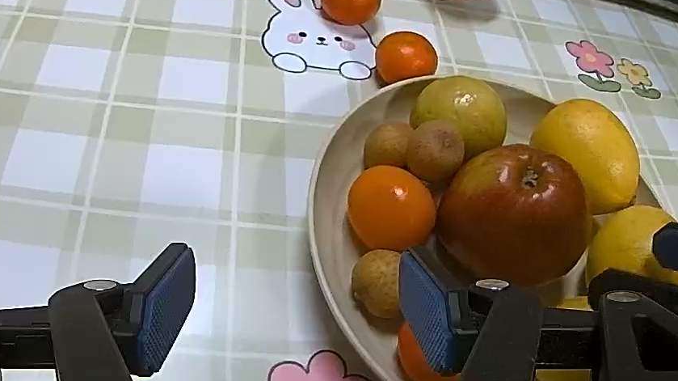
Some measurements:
Set the gripper width for the tangerine near (388, 204): how wide is it?
A: 21mm
B: 35mm
Answer: B
Estimate how far from the lens the big brown fruit near (514, 211) is.
A: 109mm
B: 413mm
C: 56mm
D: 212mm
Answer: D
From the camera, how far is the tangerine near (388, 204)?
A: 231mm
B: 132mm
C: 407mm
D: 75mm
Answer: A
